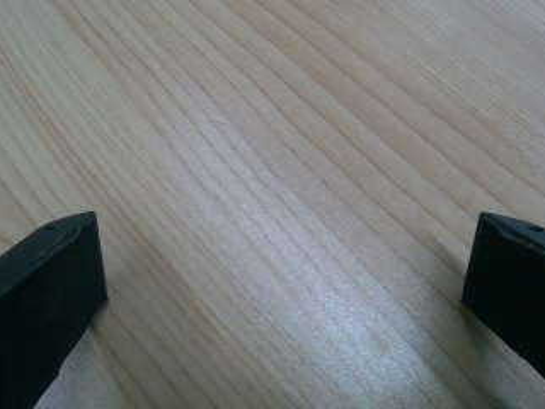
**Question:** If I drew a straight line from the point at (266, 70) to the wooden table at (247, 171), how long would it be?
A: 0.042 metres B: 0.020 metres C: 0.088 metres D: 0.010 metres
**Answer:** A

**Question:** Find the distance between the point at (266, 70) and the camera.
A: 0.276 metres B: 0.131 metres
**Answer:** B

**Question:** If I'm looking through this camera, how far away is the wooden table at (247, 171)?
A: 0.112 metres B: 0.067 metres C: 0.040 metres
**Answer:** A

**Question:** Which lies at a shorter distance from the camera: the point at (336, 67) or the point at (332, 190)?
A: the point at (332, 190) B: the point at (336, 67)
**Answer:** A

